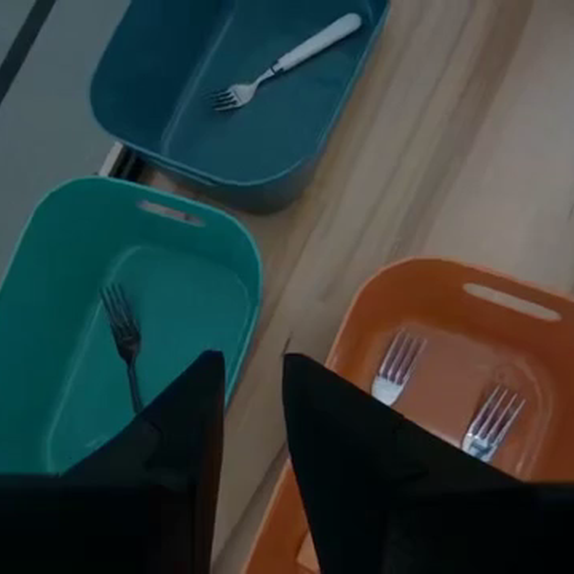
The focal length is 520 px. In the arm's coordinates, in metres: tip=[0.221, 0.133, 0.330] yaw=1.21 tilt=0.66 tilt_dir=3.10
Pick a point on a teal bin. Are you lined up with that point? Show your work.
Teal bin: at (101, 319)
Going straight down, the gripper lands at: (329, 422)
Error right in the picture ≈ -0.203 m
Error up in the picture ≈ 0.096 m
Picture right, in the arm's axes = (cos(yaw), sin(yaw)) = (cos(1.21), sin(1.21)) = (0.353, 0.936)
Picture up, in the arm's axes = (-sin(yaw), cos(yaw)) = (-0.936, 0.353)
Move = error right × picture right + error up × picture up = -0.203 × (0.353, 0.936) + 0.096 × (-0.936, 0.353) = (-0.162, -0.156) m
Goal = tip + move = (0.221, 0.133) + (-0.162, -0.156) = (0.059, -0.023) m
Length of the move = √((-0.162)² + (-0.156)²) = 0.225 m
Lined up (within 0.02 m)? 0.225 ≥ 0.02, so no
